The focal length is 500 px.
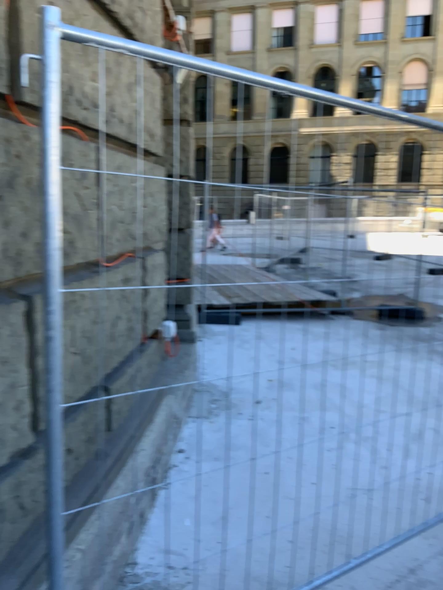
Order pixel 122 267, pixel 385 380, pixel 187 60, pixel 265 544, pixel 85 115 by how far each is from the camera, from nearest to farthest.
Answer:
1. pixel 187 60
2. pixel 85 115
3. pixel 122 267
4. pixel 265 544
5. pixel 385 380

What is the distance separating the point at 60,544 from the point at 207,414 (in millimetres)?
2657

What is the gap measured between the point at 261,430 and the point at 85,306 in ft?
7.30

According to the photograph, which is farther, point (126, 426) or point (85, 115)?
point (126, 426)

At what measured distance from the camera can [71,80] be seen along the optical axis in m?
1.72

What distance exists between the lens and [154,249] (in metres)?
2.91

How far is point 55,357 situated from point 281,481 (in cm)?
227

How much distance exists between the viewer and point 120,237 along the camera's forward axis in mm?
2289

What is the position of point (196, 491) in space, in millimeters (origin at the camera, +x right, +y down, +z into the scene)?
(-154, 1156, 2904)

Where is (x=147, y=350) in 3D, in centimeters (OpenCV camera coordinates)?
(-42, 32, 281)

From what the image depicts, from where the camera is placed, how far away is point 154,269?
9.51ft

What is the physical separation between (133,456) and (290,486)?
1078 millimetres

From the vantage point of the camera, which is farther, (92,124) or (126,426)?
(126,426)

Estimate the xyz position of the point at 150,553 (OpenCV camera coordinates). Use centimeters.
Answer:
(-35, 125, 238)

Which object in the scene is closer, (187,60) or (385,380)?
(187,60)

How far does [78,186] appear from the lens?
72.0 inches

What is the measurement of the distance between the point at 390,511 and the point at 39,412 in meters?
2.14

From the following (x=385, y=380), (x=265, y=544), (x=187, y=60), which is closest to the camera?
(x=187, y=60)

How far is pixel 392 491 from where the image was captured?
9.84ft

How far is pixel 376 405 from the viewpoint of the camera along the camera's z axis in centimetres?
421

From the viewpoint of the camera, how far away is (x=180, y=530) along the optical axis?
2.57 m

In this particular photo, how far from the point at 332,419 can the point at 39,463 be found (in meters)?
2.80

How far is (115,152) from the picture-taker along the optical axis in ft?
7.37
